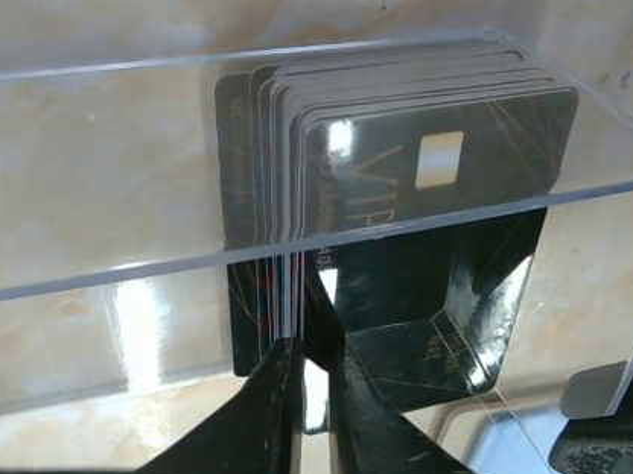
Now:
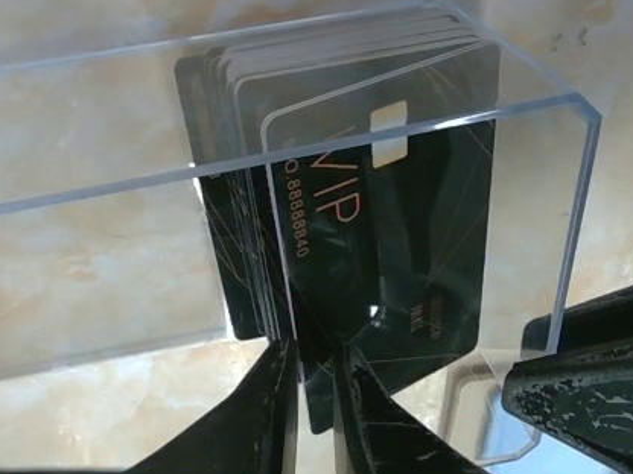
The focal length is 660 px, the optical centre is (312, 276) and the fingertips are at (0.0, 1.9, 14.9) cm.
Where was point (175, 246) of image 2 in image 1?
[184, 279]
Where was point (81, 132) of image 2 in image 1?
[96, 152]
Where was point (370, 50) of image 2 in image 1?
[439, 88]
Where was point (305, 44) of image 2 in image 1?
[365, 73]
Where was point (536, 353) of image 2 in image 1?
[594, 412]
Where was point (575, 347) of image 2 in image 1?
out of view
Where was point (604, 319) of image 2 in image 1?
out of view
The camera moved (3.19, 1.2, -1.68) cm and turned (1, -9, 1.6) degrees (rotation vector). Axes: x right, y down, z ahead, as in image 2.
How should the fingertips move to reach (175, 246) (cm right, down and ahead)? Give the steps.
Match in image 1: (184, 279)
Lens distortion: small
With the camera's turn undone = (184, 279) rotated by (-1, 9, -1.6) degrees = (289, 292)
Parallax in x = 289 − 175 = 114 px
Pixels from centre = 289 − 312 = -23 px
Depth = (focal length × move right − pixels from centre × move ahead) ÷ parallax = (660 × 3.19 − (-23) × (-1.68)) ÷ 114 = (2105.4 − 38.64) ÷ 114 = 2066.76 ÷ 114 = 18.1 cm
Right of the camera = (x − centre x) × depth ÷ focal length = (175 − 312) × 18.1 ÷ 660 = -3.8 cm
Down from the camera = (y − centre y) × depth ÷ focal length = (246 − 276) × 18.1 ÷ 660 = -0.8 cm
From the fingertips = (right, down, depth) − fingertips = (-3.8, -0.8, 18.1) − (0.0, 1.9, 14.9) = (-3.8, -2.7, 3.2) cm
If I closed now, would that point be between the fingertips? no
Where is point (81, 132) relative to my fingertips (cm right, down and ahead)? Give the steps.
Match in image 1: (96, 152)
Lens distortion: small
With the camera's turn undone = (96, 152) rotated by (-1, 9, -1.6) degrees = (203, 173)
Parallax in x = 203 − 81 = 122 px
Pixels from centre = 203 − 312 = -109 px
Depth = (focal length × move right − pixels from centre × move ahead) ÷ parallax = (660 × 3.19 − (-109) × (-1.68)) ÷ 122 = (2105.4 − 183.12) ÷ 122 = 1922.28 ÷ 122 = 15.8 cm
Right of the camera = (x − centre x) × depth ÷ focal length = (81 − 312) × 15.8 ÷ 660 = -5.5 cm
Down from the camera = (y − centre y) × depth ÷ focal length = (132 − 276) × 15.8 ÷ 660 = -3.4 cm
From the fingertips = (right, down, depth) − fingertips = (-5.5, -3.4, 15.8) − (0.0, 1.9, 14.9) = (-5.5, -5.3, 0.9) cm
If I closed now, would that point be between the fingertips? no
